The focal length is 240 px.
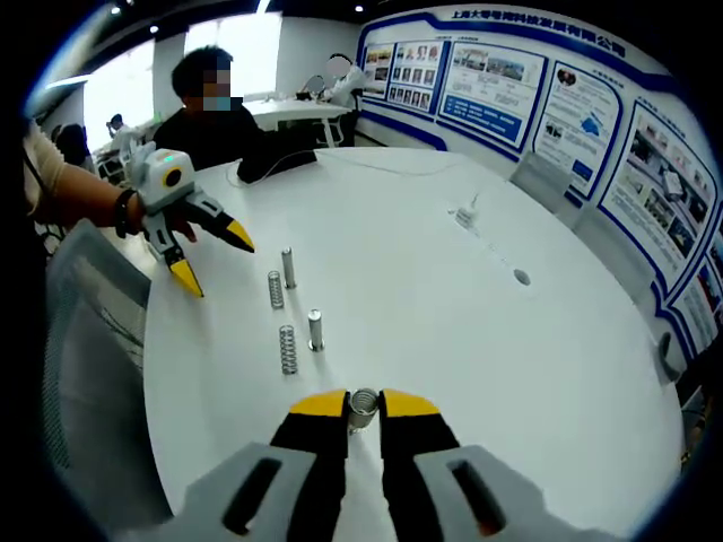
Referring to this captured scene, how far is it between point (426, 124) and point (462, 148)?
2.231 feet

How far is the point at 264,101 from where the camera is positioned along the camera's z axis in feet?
8.39

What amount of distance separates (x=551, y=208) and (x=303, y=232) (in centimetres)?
181.6

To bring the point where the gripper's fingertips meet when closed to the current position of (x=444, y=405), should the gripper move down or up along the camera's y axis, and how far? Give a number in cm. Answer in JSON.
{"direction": "down", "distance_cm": 6.9}

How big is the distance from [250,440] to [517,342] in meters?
0.34

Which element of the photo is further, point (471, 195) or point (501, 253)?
point (471, 195)

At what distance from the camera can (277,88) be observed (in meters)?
2.91

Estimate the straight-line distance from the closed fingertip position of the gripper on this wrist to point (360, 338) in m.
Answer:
0.13

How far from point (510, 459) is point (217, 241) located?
1.658ft

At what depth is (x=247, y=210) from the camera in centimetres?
40.8

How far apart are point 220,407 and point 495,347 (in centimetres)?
32.5

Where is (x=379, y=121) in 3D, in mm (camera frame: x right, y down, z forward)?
(218, -2594, 3306)

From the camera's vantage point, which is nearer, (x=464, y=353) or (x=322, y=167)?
(x=464, y=353)

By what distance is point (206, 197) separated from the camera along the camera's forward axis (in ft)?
0.82

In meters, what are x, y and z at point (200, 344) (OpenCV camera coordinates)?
(-0.187, 0.075, 0.215)

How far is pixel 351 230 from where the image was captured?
0.39m

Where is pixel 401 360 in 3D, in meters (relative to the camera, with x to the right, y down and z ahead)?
(0.039, 0.088, 0.244)

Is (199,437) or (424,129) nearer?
(199,437)

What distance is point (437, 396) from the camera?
218 mm

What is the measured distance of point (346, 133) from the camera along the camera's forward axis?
2.13 meters

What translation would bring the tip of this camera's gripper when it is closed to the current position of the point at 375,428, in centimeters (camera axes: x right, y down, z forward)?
(0.5, 7.7, 6.4)

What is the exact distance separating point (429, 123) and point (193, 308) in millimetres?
3129

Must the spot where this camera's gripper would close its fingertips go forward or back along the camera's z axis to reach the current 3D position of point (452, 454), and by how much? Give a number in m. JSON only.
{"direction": "back", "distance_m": 0.074}

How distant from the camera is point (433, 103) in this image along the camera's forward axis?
2.24m

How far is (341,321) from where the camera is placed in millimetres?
270

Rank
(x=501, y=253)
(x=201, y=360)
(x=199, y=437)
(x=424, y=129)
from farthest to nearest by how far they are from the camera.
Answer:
(x=424, y=129) → (x=501, y=253) → (x=201, y=360) → (x=199, y=437)

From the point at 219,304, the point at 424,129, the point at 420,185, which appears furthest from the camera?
the point at 424,129
